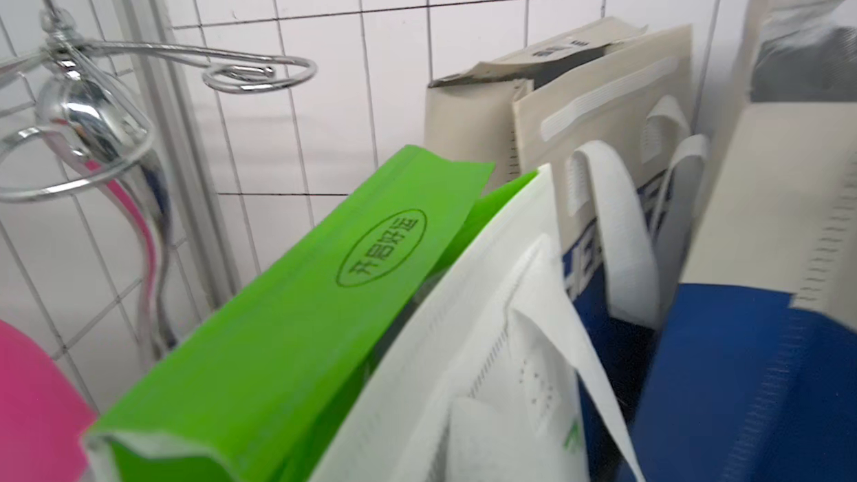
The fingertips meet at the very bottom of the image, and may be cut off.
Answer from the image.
To grasp the bag at <834, 366>, the jaws have to slide right.
Relative to the camera, the bag at <834, 366> sits at a depth of 176 mm.
